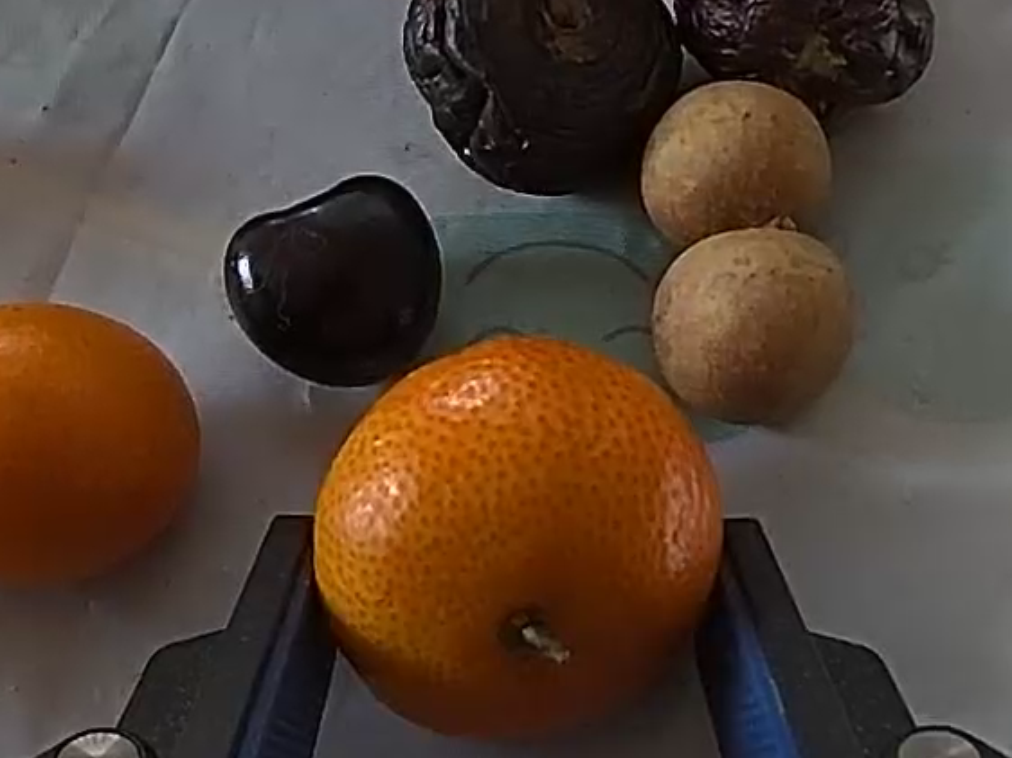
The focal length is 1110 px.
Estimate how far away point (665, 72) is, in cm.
15.0
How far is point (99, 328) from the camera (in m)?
0.125
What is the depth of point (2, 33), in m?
0.190
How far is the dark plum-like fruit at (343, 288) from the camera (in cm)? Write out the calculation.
Real size ~ 2.7 cm
Opposite edges: (241, 330), (438, 250)
Size in pixels = sqrt((438 - 241)**2 + (330 - 250)**2) = 213 px
Depth = focal length * real size / size in pixels = 1110 * 2.7 / 213 = 14.1 cm
